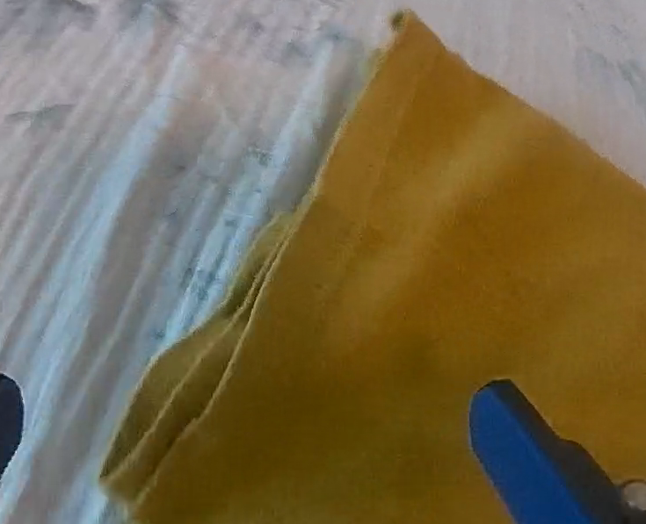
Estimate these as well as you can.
Euclidean distance the surface at [171, 484] to the surface at [394, 234] (millimetres) ... 89
range to the surface at [142, 211] (millimetres) ... 173
far object the surface at [311, 151] vs the surface at [171, 484] ... surface at [311, 151]
more distant: the surface at [331, 54] or the surface at [394, 234] ... surface at [331, 54]
the surface at [163, 489] distance from viewpoint (millimetres) ... 120
